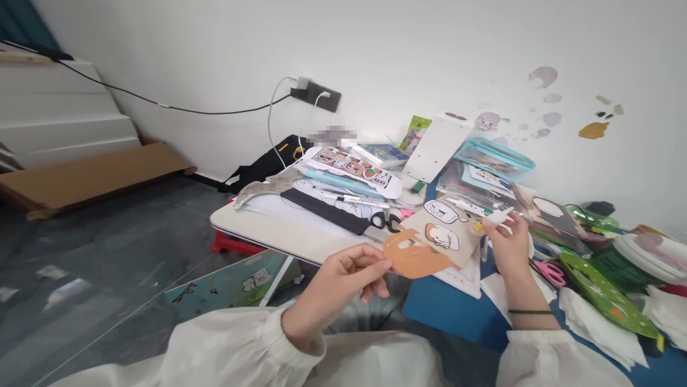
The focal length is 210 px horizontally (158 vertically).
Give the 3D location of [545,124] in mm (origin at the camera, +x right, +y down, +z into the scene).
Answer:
(597, -271, 491)

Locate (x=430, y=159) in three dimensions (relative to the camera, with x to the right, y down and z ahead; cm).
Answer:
(22.9, -12.0, 50.2)

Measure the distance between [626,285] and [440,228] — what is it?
0.441 metres

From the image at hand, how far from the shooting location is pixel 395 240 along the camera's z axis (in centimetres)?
23.2

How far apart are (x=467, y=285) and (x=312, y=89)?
83.1 centimetres

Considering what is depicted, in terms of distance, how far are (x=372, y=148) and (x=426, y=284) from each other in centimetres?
39.1

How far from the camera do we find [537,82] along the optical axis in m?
0.434

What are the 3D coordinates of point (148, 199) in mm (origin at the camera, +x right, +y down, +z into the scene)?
(-1063, 34, 1406)

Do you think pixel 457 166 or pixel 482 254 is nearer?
pixel 482 254

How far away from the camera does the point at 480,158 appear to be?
53.7cm

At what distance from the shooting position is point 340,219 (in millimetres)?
361

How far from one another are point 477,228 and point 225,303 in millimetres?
965

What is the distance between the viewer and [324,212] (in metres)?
0.369

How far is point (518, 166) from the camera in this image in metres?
0.507

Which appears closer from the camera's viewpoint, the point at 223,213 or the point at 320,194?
the point at 223,213

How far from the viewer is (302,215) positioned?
36.2cm

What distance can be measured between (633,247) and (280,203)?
698mm

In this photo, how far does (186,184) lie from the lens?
1.455 metres

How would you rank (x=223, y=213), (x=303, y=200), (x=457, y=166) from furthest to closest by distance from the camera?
1. (x=457, y=166)
2. (x=303, y=200)
3. (x=223, y=213)

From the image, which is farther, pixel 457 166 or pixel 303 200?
pixel 457 166

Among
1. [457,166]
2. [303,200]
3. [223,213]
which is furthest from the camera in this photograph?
[457,166]

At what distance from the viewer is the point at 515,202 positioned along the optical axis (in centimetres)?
45.3

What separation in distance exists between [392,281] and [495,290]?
0.717 ft
